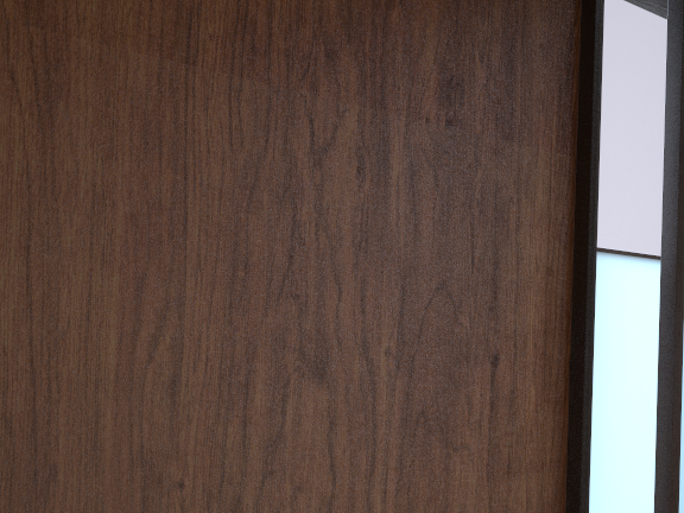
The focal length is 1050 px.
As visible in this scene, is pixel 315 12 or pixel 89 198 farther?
pixel 315 12

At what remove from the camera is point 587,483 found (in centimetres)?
253

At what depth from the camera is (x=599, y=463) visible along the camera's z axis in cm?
251

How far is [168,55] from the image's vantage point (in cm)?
186

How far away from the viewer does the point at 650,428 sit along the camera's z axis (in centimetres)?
241

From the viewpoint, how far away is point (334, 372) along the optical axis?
6.83 feet

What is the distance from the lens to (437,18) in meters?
2.29

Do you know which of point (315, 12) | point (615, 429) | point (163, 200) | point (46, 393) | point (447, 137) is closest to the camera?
point (46, 393)

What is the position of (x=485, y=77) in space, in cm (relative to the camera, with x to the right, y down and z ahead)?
(33, -41, 239)

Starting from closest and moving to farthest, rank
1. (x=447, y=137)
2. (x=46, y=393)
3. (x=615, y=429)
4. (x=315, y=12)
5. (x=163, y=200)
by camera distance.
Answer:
(x=46, y=393) → (x=163, y=200) → (x=315, y=12) → (x=447, y=137) → (x=615, y=429)

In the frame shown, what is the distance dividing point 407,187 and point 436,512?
0.70 m

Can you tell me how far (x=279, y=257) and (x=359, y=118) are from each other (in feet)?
1.14

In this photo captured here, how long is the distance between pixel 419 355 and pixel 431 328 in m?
0.07

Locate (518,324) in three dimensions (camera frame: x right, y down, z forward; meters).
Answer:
(0.42, 0.16, 2.45)

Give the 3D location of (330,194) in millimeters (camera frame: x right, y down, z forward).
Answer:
(-21, -122, 2086)

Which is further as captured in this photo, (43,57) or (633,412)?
(633,412)

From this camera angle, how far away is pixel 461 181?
2.33m

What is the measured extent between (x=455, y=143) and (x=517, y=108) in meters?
0.24

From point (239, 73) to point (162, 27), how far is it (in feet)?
0.55

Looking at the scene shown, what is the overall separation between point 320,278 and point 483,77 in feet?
2.19

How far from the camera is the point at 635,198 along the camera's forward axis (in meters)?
2.49

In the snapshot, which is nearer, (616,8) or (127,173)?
(127,173)

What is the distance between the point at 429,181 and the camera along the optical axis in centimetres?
227
